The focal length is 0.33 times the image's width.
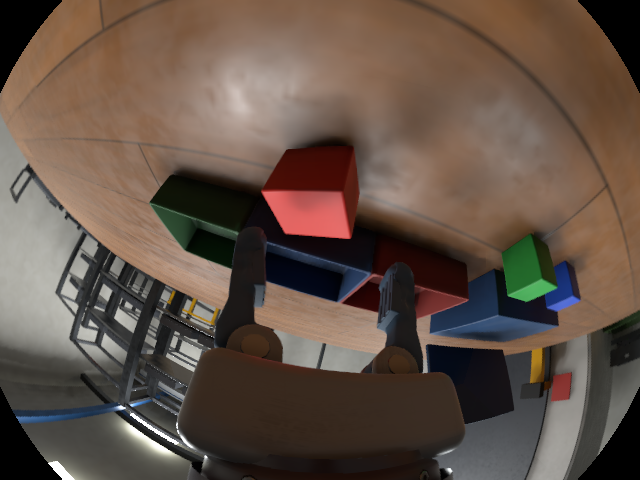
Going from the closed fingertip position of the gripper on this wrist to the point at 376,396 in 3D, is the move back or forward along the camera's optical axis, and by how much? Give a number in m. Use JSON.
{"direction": "back", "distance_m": 0.083}

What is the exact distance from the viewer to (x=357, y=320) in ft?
1.82

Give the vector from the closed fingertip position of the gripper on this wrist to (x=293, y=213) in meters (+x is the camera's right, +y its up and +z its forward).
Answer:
(-0.021, 0.028, 0.009)

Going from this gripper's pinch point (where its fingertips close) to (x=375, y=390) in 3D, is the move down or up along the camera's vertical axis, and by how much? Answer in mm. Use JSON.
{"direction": "down", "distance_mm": 24}

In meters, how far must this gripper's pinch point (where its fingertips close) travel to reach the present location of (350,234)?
0.03

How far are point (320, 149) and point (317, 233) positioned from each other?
5.7 centimetres

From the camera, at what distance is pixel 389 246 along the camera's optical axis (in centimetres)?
19.3

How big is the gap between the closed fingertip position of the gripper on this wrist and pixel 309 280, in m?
0.17

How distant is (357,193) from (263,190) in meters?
0.07

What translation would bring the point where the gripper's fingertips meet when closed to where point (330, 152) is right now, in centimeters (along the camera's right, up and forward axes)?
(0.2, 6.7, 0.4)

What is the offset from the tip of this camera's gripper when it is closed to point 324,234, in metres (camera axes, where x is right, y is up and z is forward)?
(-0.001, 0.015, 0.020)

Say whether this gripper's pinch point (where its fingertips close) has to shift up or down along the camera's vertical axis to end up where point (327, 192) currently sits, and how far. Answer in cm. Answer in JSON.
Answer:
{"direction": "up", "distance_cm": 3.6}

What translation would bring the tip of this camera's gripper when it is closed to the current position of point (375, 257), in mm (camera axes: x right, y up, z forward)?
(46, -4, 65)

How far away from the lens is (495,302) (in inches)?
6.93

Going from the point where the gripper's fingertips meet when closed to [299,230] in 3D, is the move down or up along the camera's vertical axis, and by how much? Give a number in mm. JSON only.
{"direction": "up", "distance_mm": 18}

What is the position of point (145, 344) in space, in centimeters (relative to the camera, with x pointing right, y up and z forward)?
(-258.5, -154.8, 211.5)

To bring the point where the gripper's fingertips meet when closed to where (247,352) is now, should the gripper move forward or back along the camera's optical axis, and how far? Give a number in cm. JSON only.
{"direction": "back", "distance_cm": 6.7}

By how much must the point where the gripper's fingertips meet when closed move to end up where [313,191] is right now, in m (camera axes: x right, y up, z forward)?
(-0.008, 0.037, -0.012)

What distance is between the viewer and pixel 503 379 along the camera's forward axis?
0.745 ft

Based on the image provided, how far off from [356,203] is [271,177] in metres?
0.06
